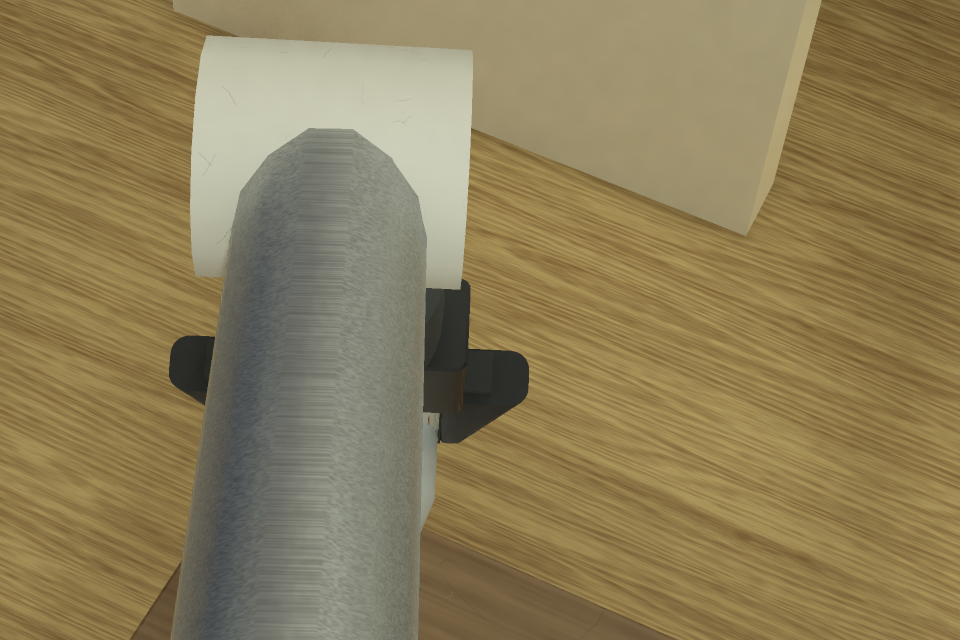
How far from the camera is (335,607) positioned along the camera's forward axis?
0.362 meters

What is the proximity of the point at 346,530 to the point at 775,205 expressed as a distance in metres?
1.843

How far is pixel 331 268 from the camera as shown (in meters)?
0.436

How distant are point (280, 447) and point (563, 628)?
62.2 centimetres

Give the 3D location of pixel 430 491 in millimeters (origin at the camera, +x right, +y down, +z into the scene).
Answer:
(-17, 60, 730)

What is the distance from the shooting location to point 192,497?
1.337 ft

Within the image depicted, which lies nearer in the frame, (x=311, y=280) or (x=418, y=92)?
(x=311, y=280)

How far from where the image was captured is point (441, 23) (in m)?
2.119

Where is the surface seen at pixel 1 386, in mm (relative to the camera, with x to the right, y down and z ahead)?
(-457, 63, 1987)

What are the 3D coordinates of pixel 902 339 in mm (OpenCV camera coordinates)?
(423, 20, 2087)

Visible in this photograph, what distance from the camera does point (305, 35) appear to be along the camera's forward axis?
2227 millimetres

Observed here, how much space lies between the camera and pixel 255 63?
48.6cm

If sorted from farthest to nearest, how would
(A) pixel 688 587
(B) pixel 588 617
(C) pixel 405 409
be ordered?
(A) pixel 688 587, (B) pixel 588 617, (C) pixel 405 409

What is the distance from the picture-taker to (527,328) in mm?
2067

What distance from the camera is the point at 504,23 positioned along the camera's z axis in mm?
2078

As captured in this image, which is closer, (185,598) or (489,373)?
(185,598)

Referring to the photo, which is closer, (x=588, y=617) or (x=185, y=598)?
(x=185, y=598)

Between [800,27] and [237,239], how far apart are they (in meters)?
1.516

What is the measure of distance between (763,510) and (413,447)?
157.3 cm

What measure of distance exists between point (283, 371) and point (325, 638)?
2.79 inches

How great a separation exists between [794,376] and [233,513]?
170.7 centimetres

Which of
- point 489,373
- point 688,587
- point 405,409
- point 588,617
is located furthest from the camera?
point 688,587

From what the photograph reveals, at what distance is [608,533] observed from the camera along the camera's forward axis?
75.98 inches
